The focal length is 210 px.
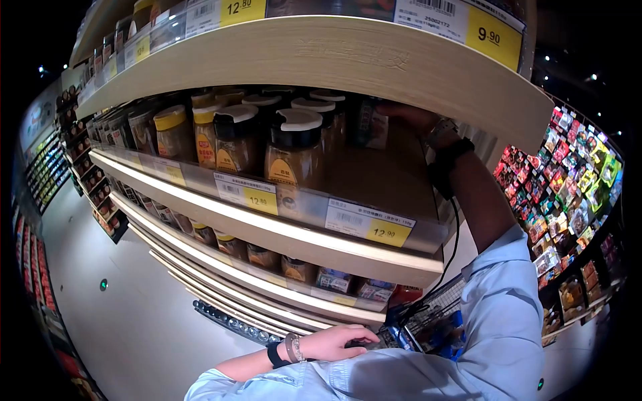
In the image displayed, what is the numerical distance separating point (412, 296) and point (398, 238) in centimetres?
87.4

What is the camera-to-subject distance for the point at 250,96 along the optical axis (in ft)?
0.75

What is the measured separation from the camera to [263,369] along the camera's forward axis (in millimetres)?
243

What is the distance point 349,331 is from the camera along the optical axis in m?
0.29

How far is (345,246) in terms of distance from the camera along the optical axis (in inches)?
7.45

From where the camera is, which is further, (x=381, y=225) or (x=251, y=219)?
(x=251, y=219)

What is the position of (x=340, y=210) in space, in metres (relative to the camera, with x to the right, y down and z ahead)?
(0.014, 0.010, 0.180)

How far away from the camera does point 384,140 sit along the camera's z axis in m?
0.32

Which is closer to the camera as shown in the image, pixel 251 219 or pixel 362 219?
pixel 362 219

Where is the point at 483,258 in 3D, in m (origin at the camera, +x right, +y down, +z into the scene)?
(0.194, 0.072, 0.187)

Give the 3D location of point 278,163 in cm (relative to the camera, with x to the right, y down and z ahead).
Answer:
(-4.0, -3.0, 17.2)

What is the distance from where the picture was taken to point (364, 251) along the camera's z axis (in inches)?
7.34

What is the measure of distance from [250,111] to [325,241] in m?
0.14

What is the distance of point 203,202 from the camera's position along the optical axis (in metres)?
0.22

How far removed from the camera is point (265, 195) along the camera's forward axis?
19.4cm

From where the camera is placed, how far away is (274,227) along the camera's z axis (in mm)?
200

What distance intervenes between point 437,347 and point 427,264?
1.846 ft

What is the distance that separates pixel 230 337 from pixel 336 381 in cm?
122.5

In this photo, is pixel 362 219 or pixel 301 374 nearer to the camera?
pixel 362 219

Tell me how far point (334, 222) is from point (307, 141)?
7.8 cm

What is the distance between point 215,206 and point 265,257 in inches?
6.10
